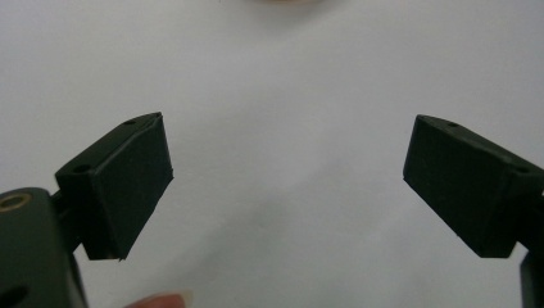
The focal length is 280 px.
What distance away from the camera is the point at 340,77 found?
0.632ft

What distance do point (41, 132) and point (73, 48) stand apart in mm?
76

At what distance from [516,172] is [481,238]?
19 millimetres

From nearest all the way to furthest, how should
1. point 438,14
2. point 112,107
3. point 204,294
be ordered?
point 204,294 → point 112,107 → point 438,14

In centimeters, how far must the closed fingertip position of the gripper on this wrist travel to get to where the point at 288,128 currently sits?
6.3

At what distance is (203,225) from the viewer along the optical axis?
0.14 meters

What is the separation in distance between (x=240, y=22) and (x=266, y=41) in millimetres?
31

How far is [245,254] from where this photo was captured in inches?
5.19

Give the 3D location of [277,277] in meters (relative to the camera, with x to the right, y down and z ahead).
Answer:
(0.003, 0.057, 0.127)

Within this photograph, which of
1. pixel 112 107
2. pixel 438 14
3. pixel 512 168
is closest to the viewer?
pixel 512 168

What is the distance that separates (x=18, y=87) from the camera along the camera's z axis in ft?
0.60

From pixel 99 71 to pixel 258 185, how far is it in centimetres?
14.2

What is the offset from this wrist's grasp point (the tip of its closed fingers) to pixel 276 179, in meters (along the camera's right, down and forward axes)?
(-0.002, 0.018, 0.045)

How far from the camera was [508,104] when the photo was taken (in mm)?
182

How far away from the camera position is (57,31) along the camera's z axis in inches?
8.39

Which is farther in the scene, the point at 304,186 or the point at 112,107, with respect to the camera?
the point at 112,107

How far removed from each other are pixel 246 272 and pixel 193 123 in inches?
3.64

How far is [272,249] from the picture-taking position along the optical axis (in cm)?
13.4

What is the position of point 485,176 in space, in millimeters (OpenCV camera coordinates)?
(53, 5, 68)

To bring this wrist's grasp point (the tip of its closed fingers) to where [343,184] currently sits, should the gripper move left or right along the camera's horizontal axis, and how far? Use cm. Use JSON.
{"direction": "right", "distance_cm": 3.4}

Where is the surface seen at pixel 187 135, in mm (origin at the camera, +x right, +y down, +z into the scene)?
(-50, -11, 166)

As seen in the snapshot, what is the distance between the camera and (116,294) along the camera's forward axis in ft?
0.40

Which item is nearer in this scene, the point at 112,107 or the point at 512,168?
the point at 512,168

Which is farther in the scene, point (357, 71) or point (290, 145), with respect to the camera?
point (357, 71)

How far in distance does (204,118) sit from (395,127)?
0.388ft

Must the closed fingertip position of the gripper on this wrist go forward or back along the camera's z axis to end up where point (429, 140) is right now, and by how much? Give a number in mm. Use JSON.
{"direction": "back", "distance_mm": 21}

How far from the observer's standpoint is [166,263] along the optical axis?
0.424 feet
